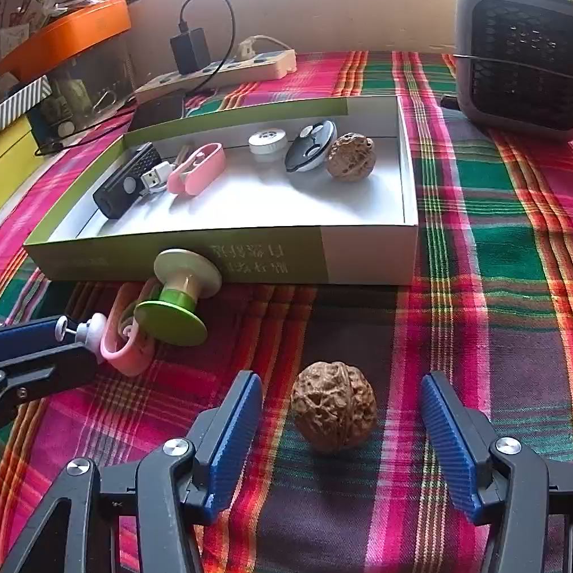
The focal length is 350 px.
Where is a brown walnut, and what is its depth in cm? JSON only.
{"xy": [335, 406], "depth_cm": 10.2}
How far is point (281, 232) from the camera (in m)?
0.136
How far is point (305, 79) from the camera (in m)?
0.373
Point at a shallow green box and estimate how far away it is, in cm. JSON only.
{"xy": [113, 256], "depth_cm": 15.7}
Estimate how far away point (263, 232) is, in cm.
13.6
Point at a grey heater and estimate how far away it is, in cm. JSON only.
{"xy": [528, 57], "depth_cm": 18.8}
